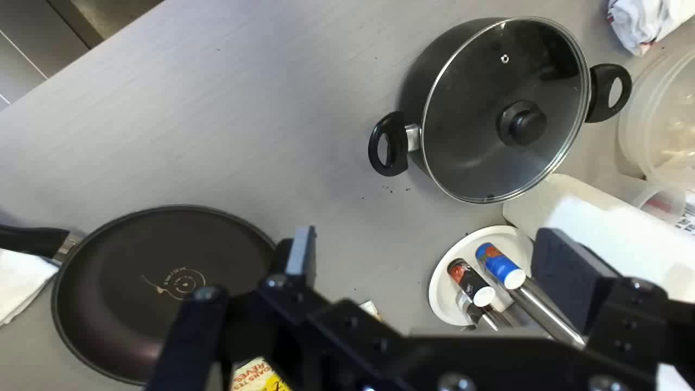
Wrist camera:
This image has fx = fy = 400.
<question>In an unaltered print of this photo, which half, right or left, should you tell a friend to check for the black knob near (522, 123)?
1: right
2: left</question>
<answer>1</answer>
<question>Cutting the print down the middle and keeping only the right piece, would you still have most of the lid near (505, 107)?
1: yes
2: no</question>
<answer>1</answer>
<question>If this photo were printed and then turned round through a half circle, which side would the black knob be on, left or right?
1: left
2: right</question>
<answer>1</answer>
